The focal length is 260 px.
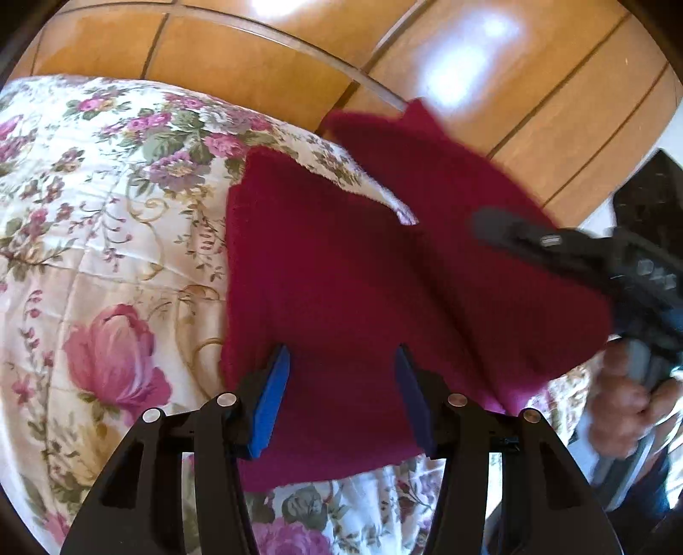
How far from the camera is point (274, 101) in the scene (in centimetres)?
39.7

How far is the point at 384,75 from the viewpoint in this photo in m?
0.382

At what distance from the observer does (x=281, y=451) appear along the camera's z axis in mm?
115

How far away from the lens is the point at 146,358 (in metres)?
0.105

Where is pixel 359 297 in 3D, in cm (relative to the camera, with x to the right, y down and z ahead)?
(1.2, 0.9, 17.7)

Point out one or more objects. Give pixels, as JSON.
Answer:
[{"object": "floral bedspread", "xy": [106, 213]}, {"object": "dark red garment", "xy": [341, 273]}]

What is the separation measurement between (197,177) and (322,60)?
348mm

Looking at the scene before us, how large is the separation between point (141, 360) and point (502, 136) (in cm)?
77.2

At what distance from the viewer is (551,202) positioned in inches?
28.08

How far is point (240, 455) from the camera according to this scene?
0.203ft

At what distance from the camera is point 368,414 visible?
13.9cm

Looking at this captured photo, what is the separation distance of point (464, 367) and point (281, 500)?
0.142 metres

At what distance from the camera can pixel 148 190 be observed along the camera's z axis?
0.538ft

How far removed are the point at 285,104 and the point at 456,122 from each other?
1.232 feet

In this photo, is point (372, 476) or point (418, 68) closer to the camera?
point (372, 476)

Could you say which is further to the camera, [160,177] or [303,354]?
[160,177]

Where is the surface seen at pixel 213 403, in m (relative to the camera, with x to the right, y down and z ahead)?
(-0.041, 0.039, 0.072)

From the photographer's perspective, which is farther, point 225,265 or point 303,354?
point 225,265
